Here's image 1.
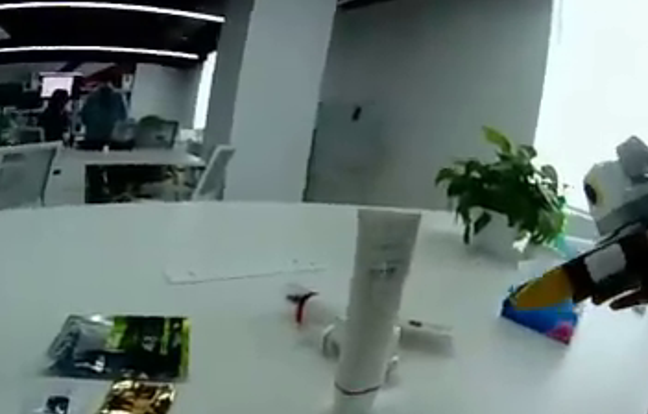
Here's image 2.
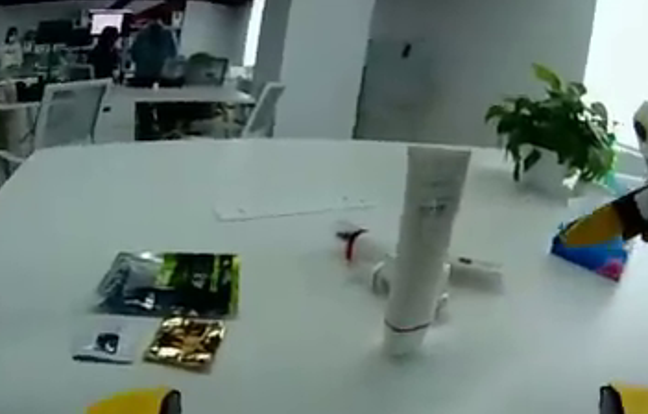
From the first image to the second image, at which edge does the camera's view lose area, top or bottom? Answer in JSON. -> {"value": "top"}
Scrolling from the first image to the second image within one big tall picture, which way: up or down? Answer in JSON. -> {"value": "down"}
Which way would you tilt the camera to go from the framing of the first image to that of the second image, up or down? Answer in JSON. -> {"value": "down"}
